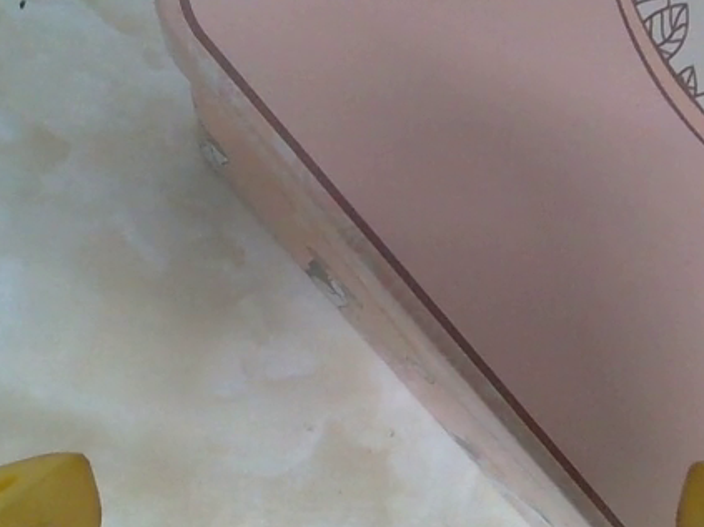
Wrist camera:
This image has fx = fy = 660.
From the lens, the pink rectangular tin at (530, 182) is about 4 in away.
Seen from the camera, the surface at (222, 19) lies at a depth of 4 in.
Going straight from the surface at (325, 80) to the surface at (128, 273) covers 4 in.
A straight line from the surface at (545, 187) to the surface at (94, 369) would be 5 in long.
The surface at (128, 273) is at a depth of 7 in.
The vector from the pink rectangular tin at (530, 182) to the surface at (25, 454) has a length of 6 in.
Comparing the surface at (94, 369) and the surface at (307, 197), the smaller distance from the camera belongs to the surface at (307, 197).
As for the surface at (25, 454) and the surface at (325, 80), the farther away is the surface at (25, 454).
